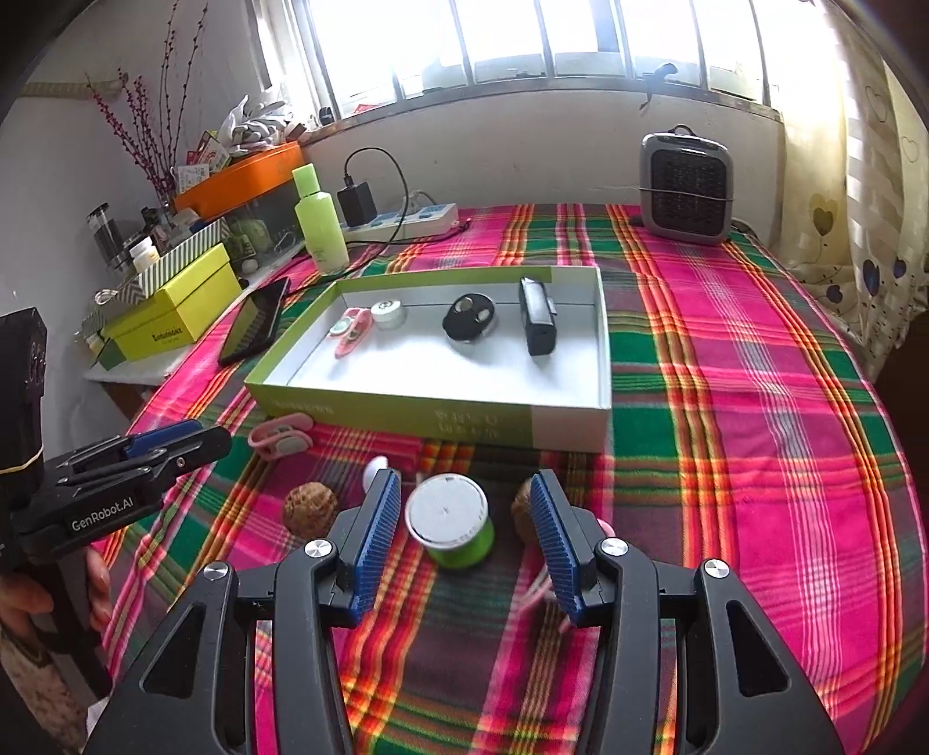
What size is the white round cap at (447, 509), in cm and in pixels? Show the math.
Real size ~ 3.4 cm
Edges: (415, 539), (477, 484)
Apparent size = sqrt((477 - 415)**2 + (539 - 484)**2) = 83 px
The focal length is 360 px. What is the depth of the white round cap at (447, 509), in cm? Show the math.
Distance from the camera = focal length * real size / apparent size = 360 * 3.4 / 83 = 14.7 cm
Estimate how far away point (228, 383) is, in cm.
30.5
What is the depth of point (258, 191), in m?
0.48
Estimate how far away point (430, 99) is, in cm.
48.2
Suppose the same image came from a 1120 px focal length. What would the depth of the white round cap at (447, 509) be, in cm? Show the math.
Distance from the camera = focal length * real size / apparent size = 1120 * 3.4 / 83 = 45.9 cm
